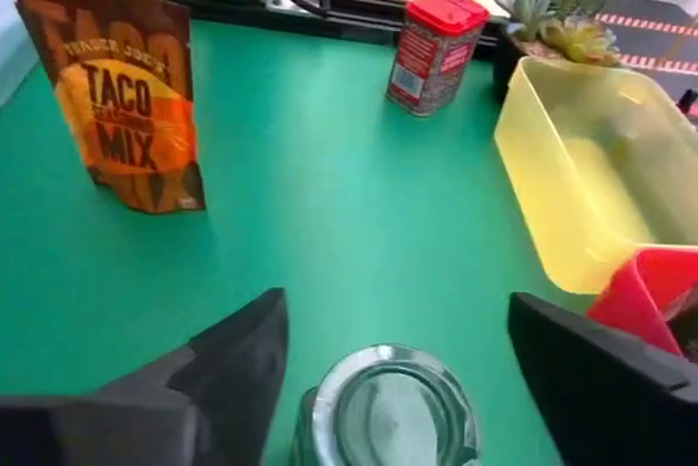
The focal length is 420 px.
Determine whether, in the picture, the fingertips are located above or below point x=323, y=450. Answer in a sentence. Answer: The fingertips appear above point x=323, y=450 in the picture.
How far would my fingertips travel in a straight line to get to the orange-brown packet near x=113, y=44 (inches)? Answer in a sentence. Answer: The straight-line distance between the gripper tips and the orange-brown packet near x=113, y=44 is 7.2 in.
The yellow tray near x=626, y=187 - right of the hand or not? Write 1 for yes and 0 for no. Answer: 1
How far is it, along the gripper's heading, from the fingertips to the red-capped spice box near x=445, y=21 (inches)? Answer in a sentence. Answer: Looking down the gripper's axis, the fingertips are behind the red-capped spice box near x=445, y=21 by 9.9 in.
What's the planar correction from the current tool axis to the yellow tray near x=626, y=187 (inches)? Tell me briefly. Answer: Go 8.5 in right and 1.2 in down.
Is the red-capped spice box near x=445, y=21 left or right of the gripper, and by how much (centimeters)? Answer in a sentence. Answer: Seen from the wrist camera, the red-capped spice box near x=445, y=21 is offset from the fingertips by 5.0 cm right.
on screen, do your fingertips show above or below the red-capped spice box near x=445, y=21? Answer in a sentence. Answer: In the photo, the fingertips are below the red-capped spice box near x=445, y=21.
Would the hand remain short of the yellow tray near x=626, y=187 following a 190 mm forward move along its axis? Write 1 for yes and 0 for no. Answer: 1
